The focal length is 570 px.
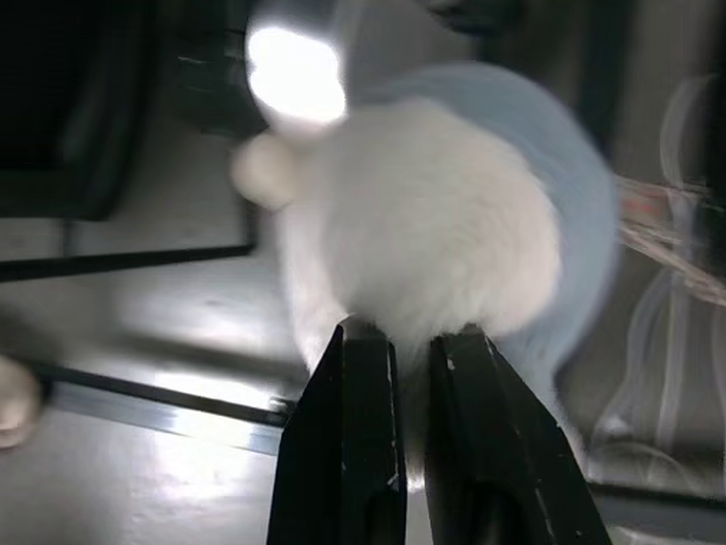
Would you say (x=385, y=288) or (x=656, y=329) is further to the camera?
(x=656, y=329)

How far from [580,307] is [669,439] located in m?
0.758

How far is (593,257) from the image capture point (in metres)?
0.110

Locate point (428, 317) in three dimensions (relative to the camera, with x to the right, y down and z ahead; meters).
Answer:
(0.010, 0.007, 0.086)

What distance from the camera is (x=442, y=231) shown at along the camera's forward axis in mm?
93

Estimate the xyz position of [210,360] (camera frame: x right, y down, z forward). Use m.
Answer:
(-0.247, 0.143, 0.902)

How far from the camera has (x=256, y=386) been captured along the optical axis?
2.965 ft

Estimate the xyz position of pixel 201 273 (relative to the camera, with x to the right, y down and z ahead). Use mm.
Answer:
(-256, 1, 884)

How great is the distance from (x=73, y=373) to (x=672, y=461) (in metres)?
0.901

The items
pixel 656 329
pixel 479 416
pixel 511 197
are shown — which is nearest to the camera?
pixel 479 416

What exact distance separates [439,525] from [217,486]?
93.5 centimetres

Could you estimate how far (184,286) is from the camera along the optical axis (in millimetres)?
889

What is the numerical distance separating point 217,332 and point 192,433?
173 mm

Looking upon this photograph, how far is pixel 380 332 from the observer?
85mm

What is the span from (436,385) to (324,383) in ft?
0.052

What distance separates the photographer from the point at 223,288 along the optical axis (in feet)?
2.903

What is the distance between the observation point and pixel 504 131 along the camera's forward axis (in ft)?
0.341

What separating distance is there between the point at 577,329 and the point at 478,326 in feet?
0.097

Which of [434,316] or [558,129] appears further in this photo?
[558,129]

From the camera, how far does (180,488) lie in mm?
920

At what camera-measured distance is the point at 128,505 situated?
92.8 centimetres

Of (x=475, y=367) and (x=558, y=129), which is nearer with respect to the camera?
(x=475, y=367)

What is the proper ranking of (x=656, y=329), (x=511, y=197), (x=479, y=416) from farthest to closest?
(x=656, y=329)
(x=511, y=197)
(x=479, y=416)
